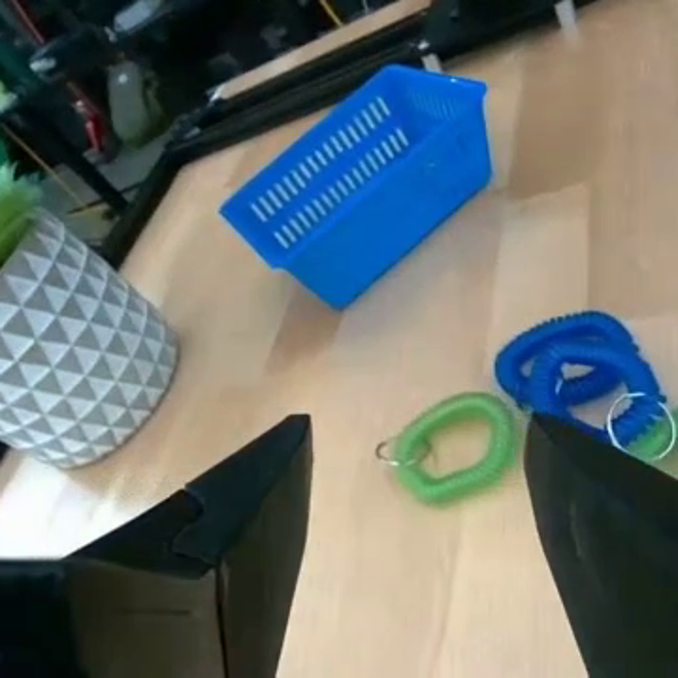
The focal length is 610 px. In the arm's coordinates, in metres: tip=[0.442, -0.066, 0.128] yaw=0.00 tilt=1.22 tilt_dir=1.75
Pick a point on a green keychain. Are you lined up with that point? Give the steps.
Green keychain: at (462, 447)
Spot straight below the gripper: below the image
Offset right in the image: about -0.023 m
Offset up in the image: about 0.098 m
Image right, in the arm's axes = (cos(yaw), sin(yaw)) = (cos(0.00), sin(0.00)) = (1.000, 0.000)
Image up, in the arm's axes = (-sin(yaw), cos(yaw)) = (0.000, 1.000)
Move = offset right * image right + offset up * image up = -0.023 * (1.000, 0.000) + 0.098 * (0.000, 1.000) = (-0.023, 0.098) m
Target = tip + move = (0.442, -0.066) + (-0.023, 0.098) = (0.419, 0.032) m
Distance to move = sqrt((-0.023)^2 + 0.098^2) = 0.101 m
Lined up (within 0.02 m)? 0.101 >= 0.02, so no
